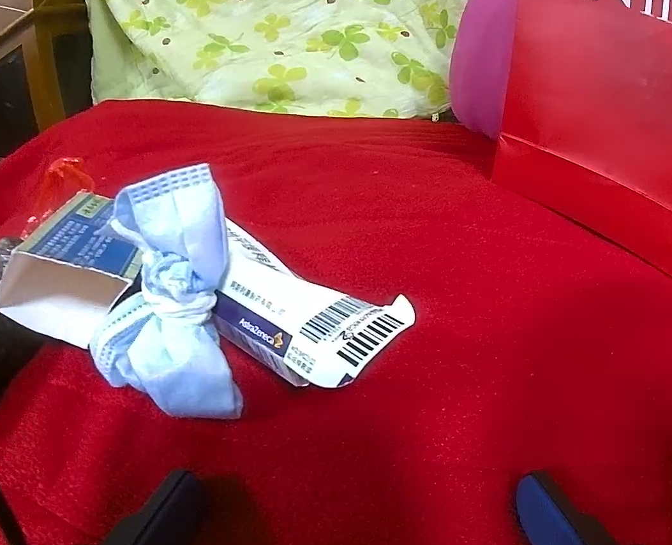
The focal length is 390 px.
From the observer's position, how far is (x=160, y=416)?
121 millimetres

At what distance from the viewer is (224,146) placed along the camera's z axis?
0.46m

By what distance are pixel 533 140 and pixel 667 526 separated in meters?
0.24

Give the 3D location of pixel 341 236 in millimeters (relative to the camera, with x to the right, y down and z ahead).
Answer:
(3, -20, 218)

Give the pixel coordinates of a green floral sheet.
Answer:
(273, 13)

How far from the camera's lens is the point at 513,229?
0.731 ft

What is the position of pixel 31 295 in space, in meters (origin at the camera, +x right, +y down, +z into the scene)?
(-0.129, 0.001, 0.129)

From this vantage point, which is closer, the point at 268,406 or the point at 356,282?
the point at 268,406

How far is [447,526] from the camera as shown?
0.288 ft

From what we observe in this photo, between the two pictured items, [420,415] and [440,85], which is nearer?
[420,415]

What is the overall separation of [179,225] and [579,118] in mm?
239

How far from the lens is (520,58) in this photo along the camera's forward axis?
223 millimetres

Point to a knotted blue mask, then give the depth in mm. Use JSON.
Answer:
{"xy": [177, 306], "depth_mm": 117}

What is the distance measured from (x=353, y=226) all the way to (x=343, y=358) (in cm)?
13.5

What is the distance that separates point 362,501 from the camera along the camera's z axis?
0.316 ft

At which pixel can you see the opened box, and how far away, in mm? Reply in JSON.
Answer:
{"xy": [279, 319], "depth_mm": 118}

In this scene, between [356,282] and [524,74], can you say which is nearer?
[356,282]

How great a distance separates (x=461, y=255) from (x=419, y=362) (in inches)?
3.22

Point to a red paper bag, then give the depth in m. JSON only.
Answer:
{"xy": [637, 121], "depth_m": 0.175}

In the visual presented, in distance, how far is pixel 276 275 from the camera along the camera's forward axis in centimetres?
13.0

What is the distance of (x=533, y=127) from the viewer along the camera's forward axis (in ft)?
0.77
